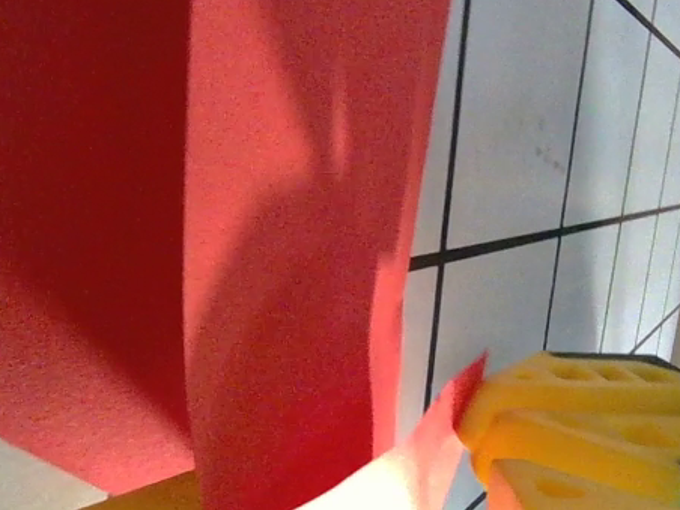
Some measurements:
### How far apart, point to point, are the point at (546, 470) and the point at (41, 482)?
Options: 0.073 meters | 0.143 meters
0.073 meters

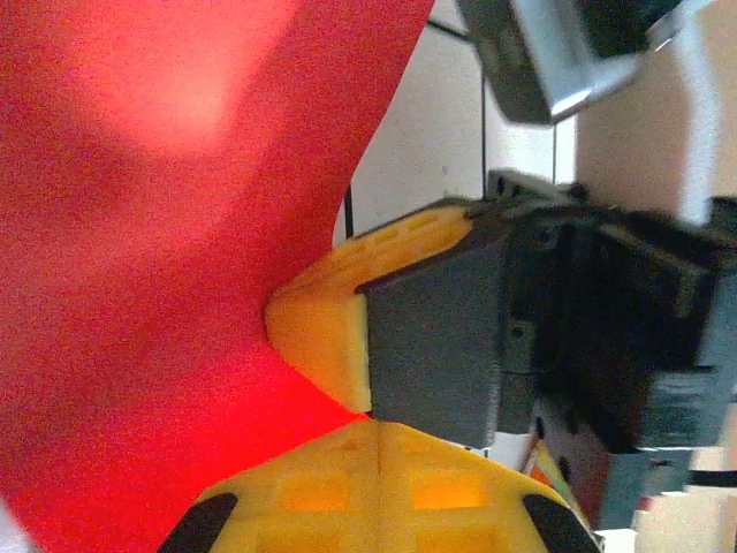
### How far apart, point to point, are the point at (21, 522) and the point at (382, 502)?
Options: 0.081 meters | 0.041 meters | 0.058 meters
0.081 meters

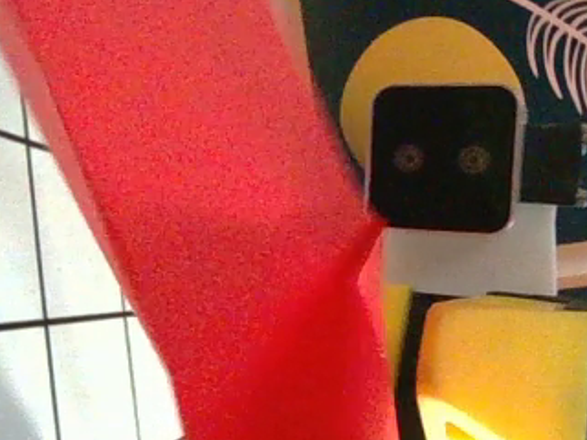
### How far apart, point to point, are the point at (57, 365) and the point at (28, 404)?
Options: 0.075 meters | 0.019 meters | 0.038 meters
0.038 meters

